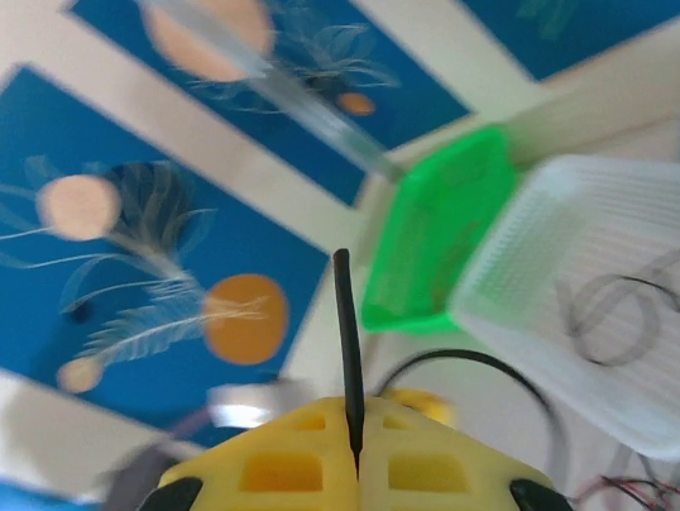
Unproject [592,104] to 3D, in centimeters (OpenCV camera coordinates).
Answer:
(37.7, -22.6, 72.6)

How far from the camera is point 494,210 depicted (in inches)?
29.42

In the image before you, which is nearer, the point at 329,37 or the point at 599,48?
the point at 599,48

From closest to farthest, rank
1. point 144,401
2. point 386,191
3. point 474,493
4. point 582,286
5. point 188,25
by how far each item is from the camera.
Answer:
1. point 474,493
2. point 582,286
3. point 144,401
4. point 188,25
5. point 386,191

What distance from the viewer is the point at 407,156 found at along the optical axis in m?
1.035

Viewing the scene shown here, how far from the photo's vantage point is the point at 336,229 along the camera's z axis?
101.0 centimetres

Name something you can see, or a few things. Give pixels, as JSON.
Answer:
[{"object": "short black stub", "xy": [343, 321]}]

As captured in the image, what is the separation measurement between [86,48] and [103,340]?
468mm

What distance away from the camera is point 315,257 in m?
0.978

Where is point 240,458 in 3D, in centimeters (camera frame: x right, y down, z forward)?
(-1.4, 2.9, 7.1)

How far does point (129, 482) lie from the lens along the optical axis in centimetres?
30.9

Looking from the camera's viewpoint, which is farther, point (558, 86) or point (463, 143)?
point (463, 143)

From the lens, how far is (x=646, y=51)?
24.30 inches

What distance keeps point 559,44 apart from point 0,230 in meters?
0.828

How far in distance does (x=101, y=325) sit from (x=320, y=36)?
58.3cm

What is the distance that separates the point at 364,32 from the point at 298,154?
0.923 feet

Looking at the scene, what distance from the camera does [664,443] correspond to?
38.4cm

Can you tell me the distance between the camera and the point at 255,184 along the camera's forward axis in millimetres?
927
